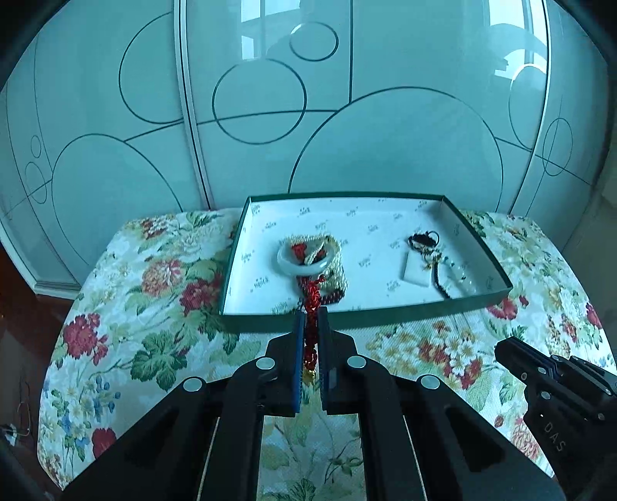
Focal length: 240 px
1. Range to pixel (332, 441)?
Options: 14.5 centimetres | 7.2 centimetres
14.5 centimetres
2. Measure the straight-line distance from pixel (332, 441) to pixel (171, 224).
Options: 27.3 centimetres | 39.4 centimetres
39.4 centimetres
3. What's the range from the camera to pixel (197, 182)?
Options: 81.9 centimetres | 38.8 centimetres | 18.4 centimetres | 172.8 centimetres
38.8 centimetres
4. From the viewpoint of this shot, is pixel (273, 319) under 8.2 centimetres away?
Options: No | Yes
No
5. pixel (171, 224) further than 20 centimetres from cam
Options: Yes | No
Yes
